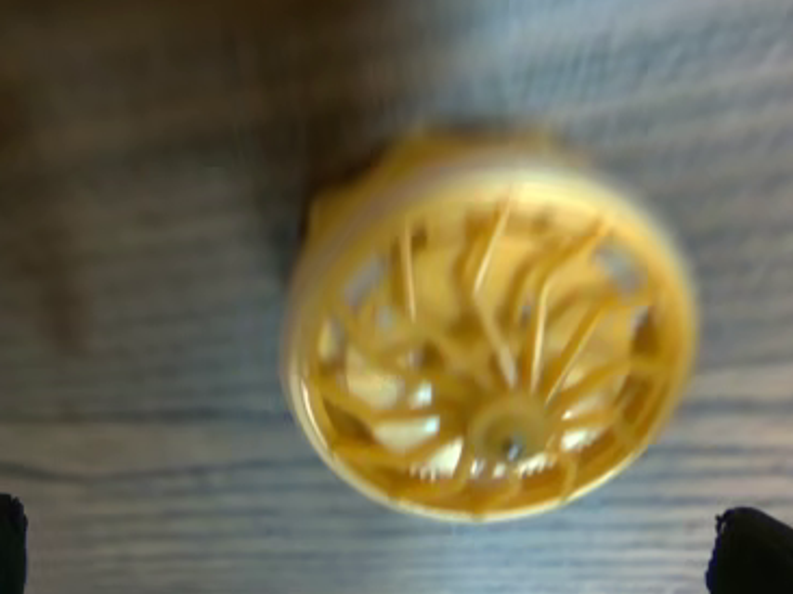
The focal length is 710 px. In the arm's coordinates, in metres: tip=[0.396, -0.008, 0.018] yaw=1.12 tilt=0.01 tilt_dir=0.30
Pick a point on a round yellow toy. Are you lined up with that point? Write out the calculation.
Round yellow toy: pixel (492, 321)
Where the gripper would land: (365, 511)
Offset right in the image ≈ 0.015 m
Offset up in the image ≈ 0.031 m
Image right, in the arm's axes = (cos(yaw), sin(yaw)) = (cos(1.12), sin(1.12)) = (0.436, 0.900)
Image up, in the arm's axes = (-sin(yaw), cos(yaw)) = (-0.900, 0.436)
Move = offset right * image right + offset up * image up = 0.015 * (0.436, 0.900) + 0.031 * (-0.900, 0.436) = (-0.021, 0.027) m
Target = tip + move = (0.396, -0.008) + (-0.021, 0.027) = (0.375, 0.019) m
Length of the move = sqrt((-0.021)^2 + 0.027^2) = 0.034 m
Lined up (within 0.02 m)? 0.034 >= 0.02, so no
